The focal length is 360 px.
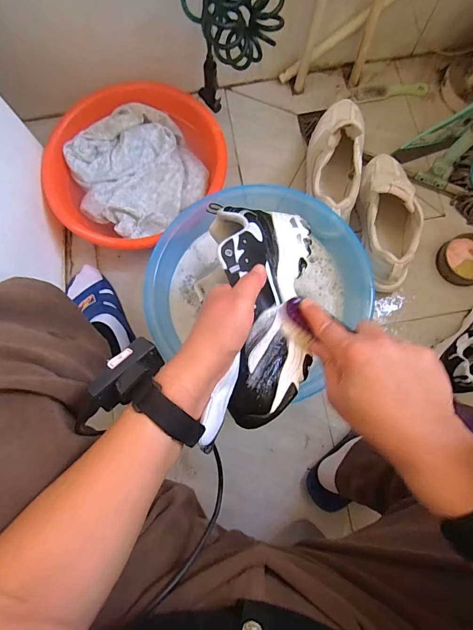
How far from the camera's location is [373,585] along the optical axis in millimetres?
326

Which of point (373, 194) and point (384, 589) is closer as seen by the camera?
point (384, 589)

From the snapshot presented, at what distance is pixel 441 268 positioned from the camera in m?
0.703

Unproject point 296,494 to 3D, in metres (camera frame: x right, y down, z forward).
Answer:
(0.107, 0.317, 0.645)

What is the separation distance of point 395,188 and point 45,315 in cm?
56.3

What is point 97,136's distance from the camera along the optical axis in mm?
730

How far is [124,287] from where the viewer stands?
29.28 inches

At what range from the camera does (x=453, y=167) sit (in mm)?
742

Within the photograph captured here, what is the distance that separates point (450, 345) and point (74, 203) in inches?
29.56

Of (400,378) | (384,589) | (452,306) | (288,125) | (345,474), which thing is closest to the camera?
(400,378)

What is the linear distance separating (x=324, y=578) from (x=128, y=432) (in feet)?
0.694

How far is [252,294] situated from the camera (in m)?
0.337

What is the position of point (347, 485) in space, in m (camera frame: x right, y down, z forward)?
(0.170, 0.262, 0.558)

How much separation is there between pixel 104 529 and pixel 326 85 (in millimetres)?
925

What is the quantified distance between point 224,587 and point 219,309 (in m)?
0.234

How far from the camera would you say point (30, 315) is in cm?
43.1

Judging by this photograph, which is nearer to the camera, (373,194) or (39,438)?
(39,438)

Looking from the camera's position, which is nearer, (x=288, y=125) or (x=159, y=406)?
(x=159, y=406)

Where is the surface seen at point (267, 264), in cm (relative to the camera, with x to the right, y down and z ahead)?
(3.4, -5.6, 39.7)

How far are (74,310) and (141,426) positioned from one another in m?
0.302

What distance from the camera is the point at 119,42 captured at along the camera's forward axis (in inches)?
26.95

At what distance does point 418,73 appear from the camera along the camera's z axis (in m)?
0.827

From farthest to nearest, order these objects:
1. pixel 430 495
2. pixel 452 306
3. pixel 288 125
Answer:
pixel 288 125 → pixel 452 306 → pixel 430 495
